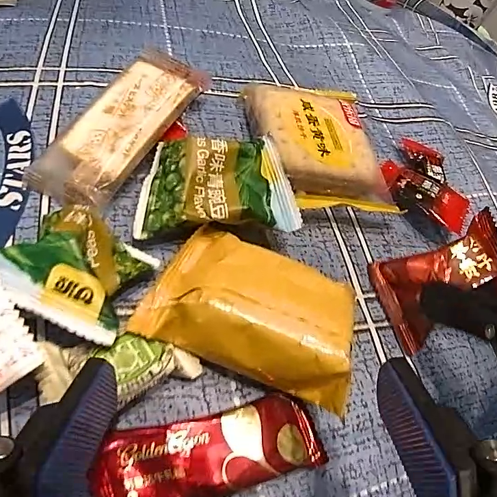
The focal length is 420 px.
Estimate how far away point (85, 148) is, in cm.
16.8
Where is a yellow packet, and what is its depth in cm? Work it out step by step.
Location: (281, 328)
Edges: (161, 275), (350, 350)
Apparent span = sqrt((350 - 161)^2 + (350 - 275)^2) = 203 px
Real span: about 6.9 cm
Distance = focal length * real span / apparent span = 420 * 6.9 / 203 = 14.3 cm
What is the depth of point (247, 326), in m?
0.130
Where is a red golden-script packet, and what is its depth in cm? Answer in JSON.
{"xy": [148, 476], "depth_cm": 11.6}
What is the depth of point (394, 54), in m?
0.386
